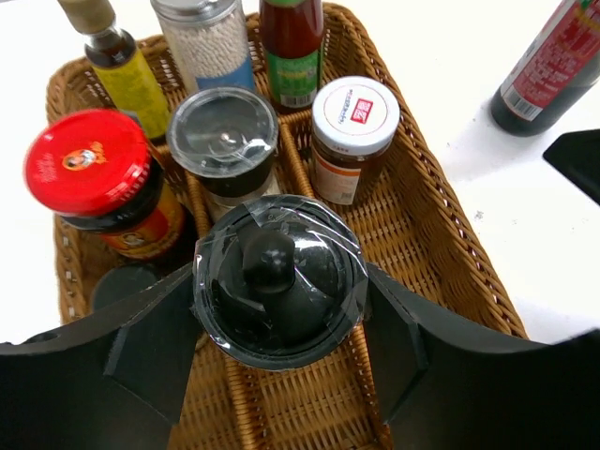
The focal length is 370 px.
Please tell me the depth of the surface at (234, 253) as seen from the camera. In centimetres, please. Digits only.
12.5
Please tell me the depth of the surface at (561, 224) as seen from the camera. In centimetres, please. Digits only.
33.3
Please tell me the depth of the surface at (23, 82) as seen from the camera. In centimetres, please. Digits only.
40.1
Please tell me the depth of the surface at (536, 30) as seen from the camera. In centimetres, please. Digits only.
42.5
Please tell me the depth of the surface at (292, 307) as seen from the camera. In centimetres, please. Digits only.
11.6
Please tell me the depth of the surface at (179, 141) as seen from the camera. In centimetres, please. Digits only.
20.5
